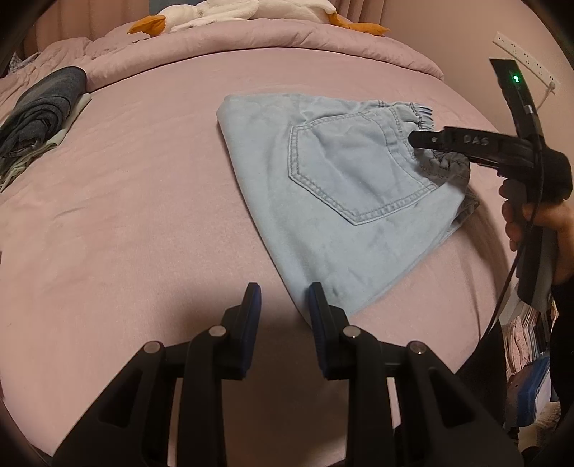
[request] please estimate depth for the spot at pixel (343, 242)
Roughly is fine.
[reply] approximately 13 cm
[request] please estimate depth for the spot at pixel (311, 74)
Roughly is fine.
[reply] approximately 30 cm
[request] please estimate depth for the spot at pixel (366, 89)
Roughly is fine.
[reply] approximately 29 cm
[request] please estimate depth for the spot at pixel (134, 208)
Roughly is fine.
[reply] approximately 14 cm
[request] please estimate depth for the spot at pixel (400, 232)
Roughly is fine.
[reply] approximately 14 cm
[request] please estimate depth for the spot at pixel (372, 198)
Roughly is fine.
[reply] approximately 15 cm
